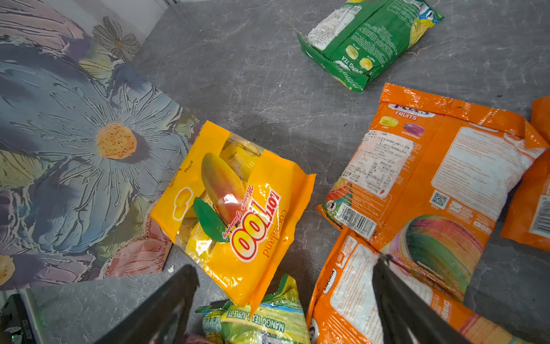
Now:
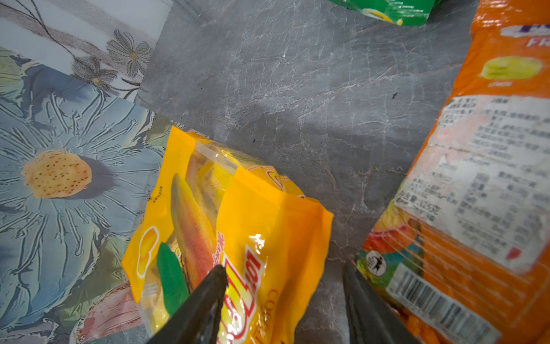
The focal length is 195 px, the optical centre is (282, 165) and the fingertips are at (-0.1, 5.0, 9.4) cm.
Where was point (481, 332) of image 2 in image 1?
[370, 226]
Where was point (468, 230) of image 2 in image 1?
[369, 184]
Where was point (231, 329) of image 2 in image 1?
[255, 236]
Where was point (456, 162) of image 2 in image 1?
[367, 157]
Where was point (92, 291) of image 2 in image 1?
[121, 236]
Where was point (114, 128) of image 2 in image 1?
[157, 114]
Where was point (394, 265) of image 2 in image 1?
[339, 204]
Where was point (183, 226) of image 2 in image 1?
[216, 185]
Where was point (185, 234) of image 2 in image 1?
[218, 190]
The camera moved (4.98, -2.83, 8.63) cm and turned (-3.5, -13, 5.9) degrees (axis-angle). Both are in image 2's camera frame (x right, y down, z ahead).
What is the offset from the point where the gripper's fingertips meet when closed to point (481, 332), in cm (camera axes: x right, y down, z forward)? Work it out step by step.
Match in image 1: (370, 226)
Lens distortion: small
Without the rotation = (370, 226) rotated by (3.5, 13, -5.9) degrees = (435, 208)
Shift in y = 208 - 332 = -124 px
Pixels from centre = 208 - 165 = 43 px
Depth = (focal length * move down - pixels from centre * move ahead) / shift = (195 * (-2.83) - 43 * 8.63) / (-124) = (-551.85 - 371.09) / (-124) = -922.94 / (-124) = 7.4 cm
Right of the camera ~ 7.6 cm
Down from the camera ~ 6.0 cm
Offset = (right, down, depth) - fingertips = (7.6, 6.0, 7.4) - (-0.1, 5.0, 9.4) = (7.7, 1.0, -2.0) cm
Between the fingers? no
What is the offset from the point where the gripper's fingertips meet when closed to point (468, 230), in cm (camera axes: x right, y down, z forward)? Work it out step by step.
Match in image 1: (369, 184)
Lens distortion: small
Without the rotation = (369, 184) rotated by (3.5, 13, -5.9) degrees = (430, 161)
Shift in y = 161 - 230 = -69 px
Pixels from centre = 161 - 165 = -4 px
Depth = (focal length * move down - pixels from centre * move ahead) / shift = (195 * (-2.83) - (-4) * 8.63) / (-69) = (-551.85 - (-34.52)) / (-69) = -517.33 / (-69) = 7.5 cm
Right of the camera = (x - centre x) * depth / focal length = (468 - 282) * 7.5 / 195 = 7.2 cm
Down from the camera = (y - centre y) * depth / focal length = (230 - 165) * 7.5 / 195 = 2.5 cm
Offset = (right, down, depth) - fingertips = (7.2, 2.5, 7.5) - (-0.1, 5.0, 9.4) = (7.3, -2.5, -1.9) cm
Between the fingers? no
